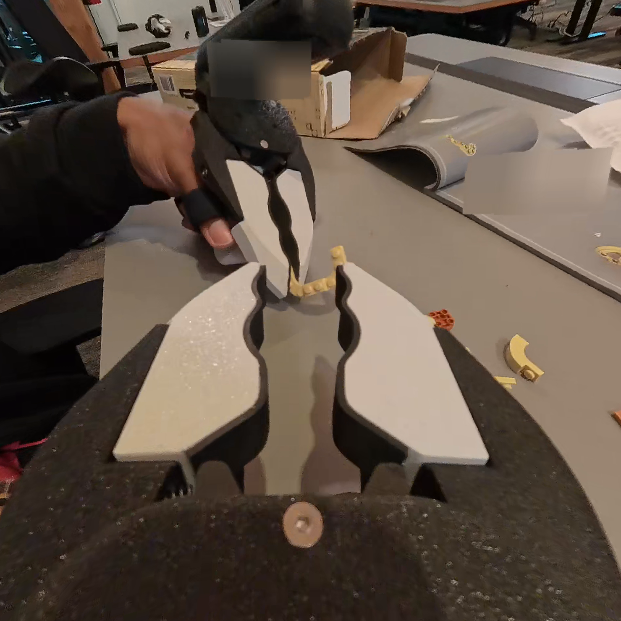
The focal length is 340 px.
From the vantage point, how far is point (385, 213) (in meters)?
0.307

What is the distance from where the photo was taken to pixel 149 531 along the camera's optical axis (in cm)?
5.0

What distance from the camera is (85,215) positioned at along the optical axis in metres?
0.270

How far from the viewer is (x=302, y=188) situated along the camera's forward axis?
0.245m

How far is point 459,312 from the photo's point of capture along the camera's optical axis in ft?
0.738

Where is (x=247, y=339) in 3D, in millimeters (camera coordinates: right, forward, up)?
(-16, 89, -7)

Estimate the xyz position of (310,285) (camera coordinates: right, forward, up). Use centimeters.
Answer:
(0.0, 21.8, 1.7)

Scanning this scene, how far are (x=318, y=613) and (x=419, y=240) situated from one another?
268 mm

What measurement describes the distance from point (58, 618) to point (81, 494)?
0.018 m

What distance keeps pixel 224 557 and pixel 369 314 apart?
0.222ft

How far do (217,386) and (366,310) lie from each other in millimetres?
48

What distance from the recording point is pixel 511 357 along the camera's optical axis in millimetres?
194

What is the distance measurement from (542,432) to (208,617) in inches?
2.59

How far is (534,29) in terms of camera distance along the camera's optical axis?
12.418 ft

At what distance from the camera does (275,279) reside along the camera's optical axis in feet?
0.713

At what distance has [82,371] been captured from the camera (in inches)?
17.23

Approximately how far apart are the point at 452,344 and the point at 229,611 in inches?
2.86

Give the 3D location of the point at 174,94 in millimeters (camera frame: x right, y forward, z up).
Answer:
(-208, 492, 333)
